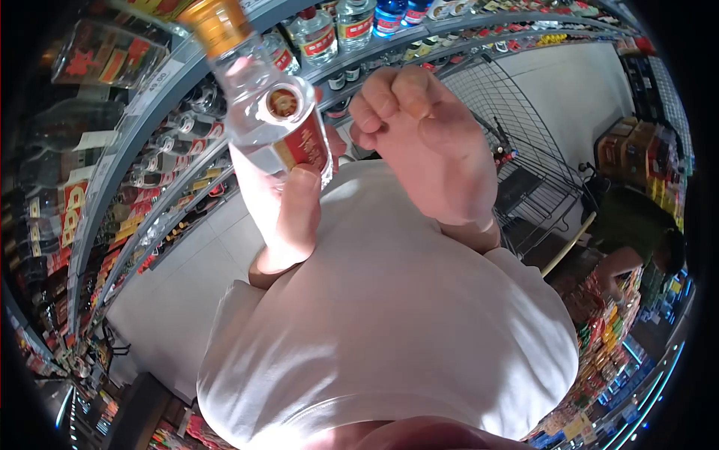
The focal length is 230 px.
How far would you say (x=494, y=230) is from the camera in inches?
11.85

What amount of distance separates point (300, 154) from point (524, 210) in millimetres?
930

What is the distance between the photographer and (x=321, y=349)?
180 mm

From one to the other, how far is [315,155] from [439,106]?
0.289ft

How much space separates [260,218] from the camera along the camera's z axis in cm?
17.5

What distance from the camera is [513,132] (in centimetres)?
79.8

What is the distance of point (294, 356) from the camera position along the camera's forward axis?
0.18m

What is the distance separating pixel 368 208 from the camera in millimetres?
356

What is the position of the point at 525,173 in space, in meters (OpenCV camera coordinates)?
(0.791, -0.244, 0.797)

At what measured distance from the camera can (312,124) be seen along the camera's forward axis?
11.5 centimetres

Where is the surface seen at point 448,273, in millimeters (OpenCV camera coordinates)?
(106, 49, 227)

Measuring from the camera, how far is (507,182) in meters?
0.84

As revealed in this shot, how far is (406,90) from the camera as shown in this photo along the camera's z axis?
10.9cm

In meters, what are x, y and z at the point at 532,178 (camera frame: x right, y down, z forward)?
(0.805, -0.217, 0.758)
